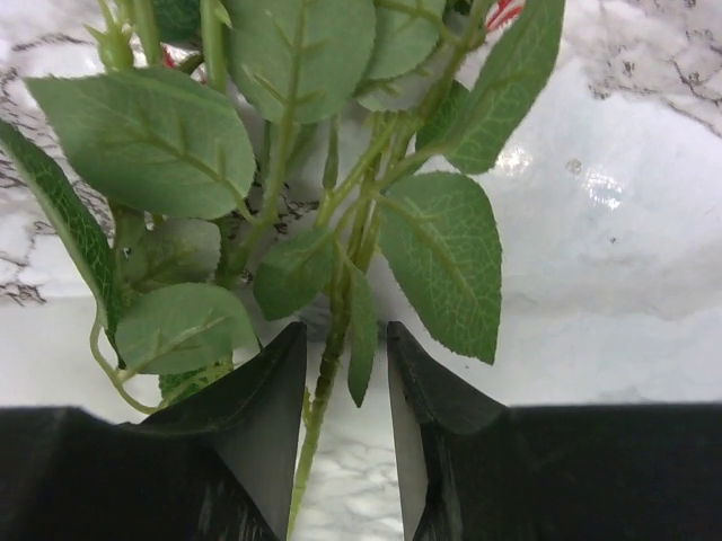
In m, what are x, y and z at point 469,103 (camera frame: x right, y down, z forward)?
(0.021, -0.034, 0.087)

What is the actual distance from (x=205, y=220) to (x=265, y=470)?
56 mm

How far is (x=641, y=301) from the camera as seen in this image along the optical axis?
0.483 ft

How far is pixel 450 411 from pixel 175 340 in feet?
0.219

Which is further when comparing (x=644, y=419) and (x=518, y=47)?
(x=518, y=47)

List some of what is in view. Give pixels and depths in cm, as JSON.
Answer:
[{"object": "stem", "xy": [327, 361], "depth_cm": 13.9}]

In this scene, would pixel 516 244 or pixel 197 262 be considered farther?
pixel 516 244

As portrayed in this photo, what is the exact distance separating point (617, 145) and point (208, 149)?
4.54 inches

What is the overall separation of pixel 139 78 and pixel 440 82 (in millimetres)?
62

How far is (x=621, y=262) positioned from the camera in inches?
5.62

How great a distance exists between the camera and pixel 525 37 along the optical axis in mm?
73

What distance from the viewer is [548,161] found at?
13.2 cm

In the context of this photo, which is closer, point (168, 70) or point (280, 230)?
point (168, 70)

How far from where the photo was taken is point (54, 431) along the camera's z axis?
0.033m

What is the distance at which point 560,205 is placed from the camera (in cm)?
13.7

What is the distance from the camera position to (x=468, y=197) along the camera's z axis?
8.9 cm

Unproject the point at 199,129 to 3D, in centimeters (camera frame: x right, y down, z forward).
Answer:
(-3.4, -3.0, 9.1)

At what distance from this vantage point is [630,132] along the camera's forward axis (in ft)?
0.424
